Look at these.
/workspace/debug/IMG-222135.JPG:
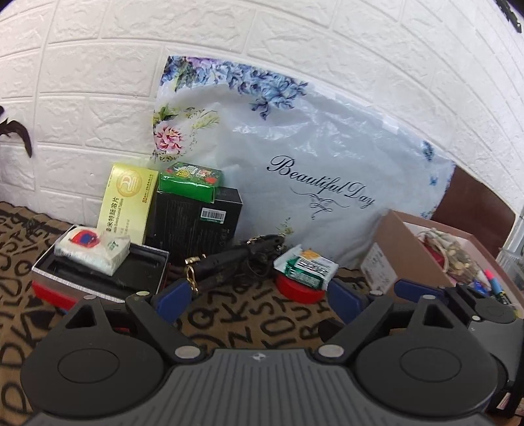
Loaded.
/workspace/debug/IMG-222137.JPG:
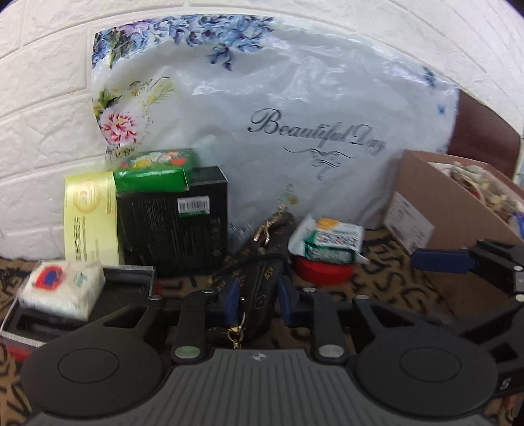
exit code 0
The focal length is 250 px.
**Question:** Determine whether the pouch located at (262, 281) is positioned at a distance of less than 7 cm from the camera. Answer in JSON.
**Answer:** {"answer": false}

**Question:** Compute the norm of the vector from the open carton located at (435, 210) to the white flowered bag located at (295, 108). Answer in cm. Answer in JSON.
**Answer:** {"answer_cm": 19.2}

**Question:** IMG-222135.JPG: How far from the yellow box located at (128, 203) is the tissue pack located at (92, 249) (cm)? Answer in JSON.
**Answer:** {"answer_cm": 8.8}

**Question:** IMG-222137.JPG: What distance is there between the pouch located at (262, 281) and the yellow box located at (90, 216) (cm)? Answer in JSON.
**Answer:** {"answer_cm": 18.3}

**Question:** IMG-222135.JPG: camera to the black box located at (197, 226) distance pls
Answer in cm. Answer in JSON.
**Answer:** {"answer_cm": 28.2}

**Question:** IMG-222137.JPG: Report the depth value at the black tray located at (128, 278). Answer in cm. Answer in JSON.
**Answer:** {"answer_cm": 18.5}

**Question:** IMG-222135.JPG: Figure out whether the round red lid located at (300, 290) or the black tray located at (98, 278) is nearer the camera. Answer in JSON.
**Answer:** {"answer": "black tray"}

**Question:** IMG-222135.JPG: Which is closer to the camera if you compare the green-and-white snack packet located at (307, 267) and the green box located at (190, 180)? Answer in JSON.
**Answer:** {"answer": "green box"}

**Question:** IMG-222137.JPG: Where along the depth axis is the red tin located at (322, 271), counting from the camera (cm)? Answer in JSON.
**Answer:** {"answer_cm": 23.4}

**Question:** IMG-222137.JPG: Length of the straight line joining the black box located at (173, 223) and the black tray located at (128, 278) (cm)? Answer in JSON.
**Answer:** {"answer_cm": 6.5}

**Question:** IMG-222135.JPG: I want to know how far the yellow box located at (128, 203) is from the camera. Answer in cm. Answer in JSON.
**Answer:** {"answer_cm": 27.2}

